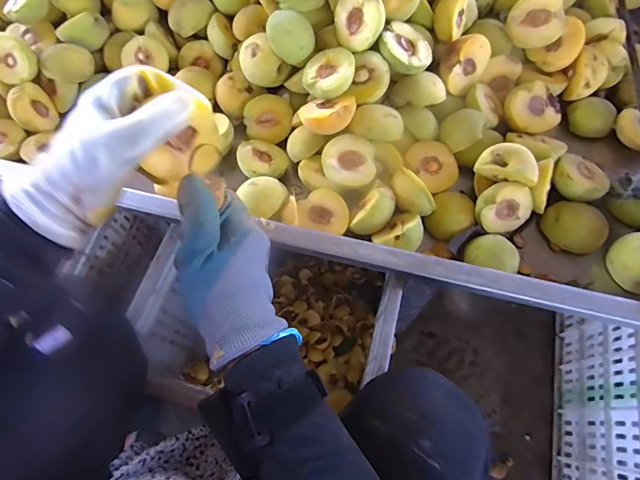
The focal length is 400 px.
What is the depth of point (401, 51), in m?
0.425
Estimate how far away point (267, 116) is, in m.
0.478
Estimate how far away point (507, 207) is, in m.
0.409
